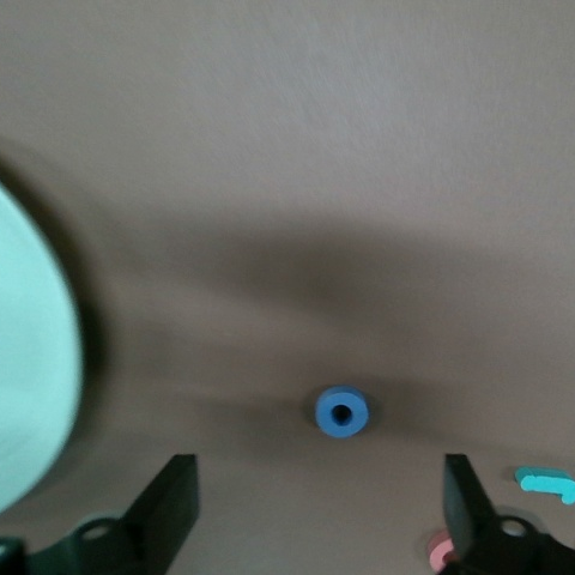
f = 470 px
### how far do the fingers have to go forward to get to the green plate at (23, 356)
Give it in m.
Around 0.048 m

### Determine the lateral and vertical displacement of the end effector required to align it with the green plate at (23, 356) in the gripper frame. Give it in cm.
Left: 13.8 cm, up: 2.9 cm

